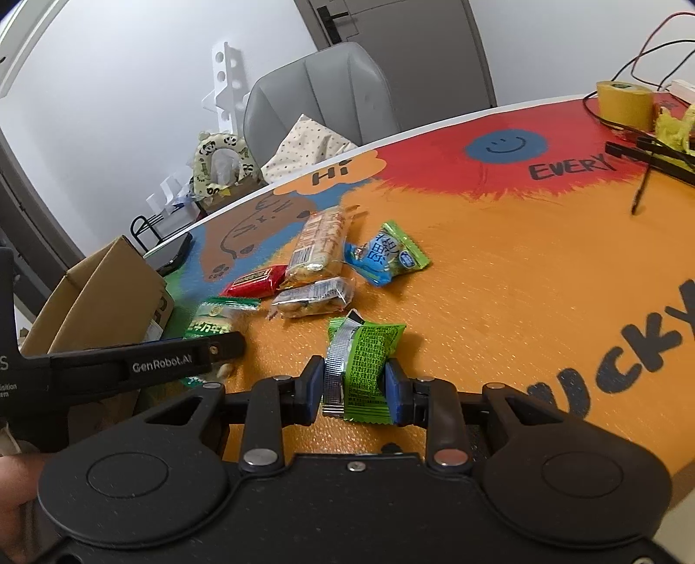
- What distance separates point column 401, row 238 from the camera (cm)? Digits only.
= 22.2
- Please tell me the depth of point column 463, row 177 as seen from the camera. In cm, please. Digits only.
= 28.0
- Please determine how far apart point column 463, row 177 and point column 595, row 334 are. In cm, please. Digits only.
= 19.4
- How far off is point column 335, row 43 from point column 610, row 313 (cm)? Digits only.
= 177.1
